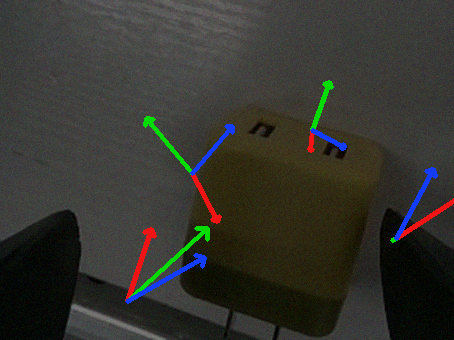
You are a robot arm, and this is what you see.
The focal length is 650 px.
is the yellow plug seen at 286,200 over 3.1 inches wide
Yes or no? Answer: no
